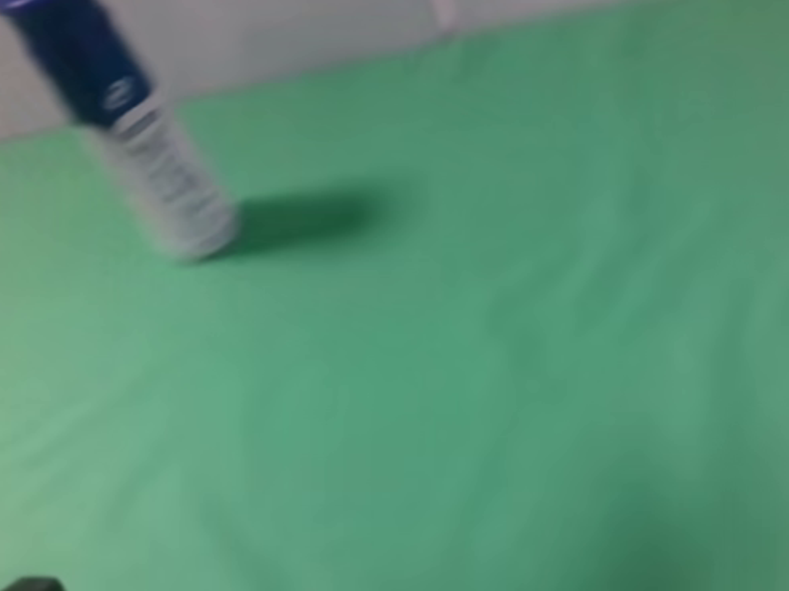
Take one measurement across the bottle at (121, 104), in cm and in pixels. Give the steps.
Physical size ≈ 4.2 cm
Endpoints: (87, 129), (154, 82)
Size in the image = sqrt((154 - 87)^2 + (129 - 82)^2) = 82 px
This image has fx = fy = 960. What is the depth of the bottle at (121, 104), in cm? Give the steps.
Distance = focal length * physical size / size in the image = 960 * 4.2 / 82 = 49.2 cm
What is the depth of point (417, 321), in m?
0.493
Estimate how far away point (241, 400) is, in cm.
49.2
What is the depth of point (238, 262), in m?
0.561
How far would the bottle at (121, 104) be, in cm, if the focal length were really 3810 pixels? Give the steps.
Distance = focal length * physical size / size in the image = 3810 * 4.2 / 82 = 195.1 cm
